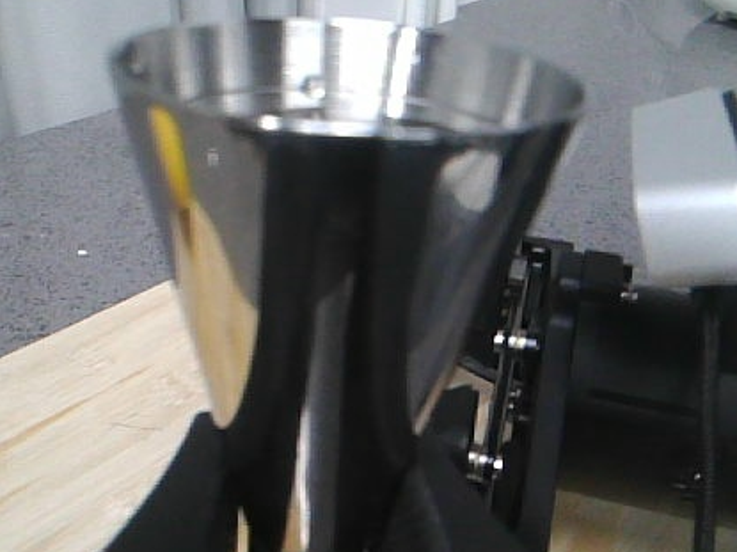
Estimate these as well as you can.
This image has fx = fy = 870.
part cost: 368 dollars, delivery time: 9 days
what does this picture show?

a shiny metal cup with a flared rim is held up close to the camera between black gripper fingers, with a robot arm behind it.

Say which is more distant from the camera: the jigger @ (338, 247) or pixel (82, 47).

pixel (82, 47)

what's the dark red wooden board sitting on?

the board is pale, not dark red; it's on a speckled grey surface.

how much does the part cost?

368 dollars

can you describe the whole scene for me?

a polished, cone-shaped metal cup fills the middle of the view, with black gripper fingers around its lower part. behind it are a light wooden board on a speckled grey surface and some black robotic hardware with a silver-grey part on the right. the image is a bit blurry.

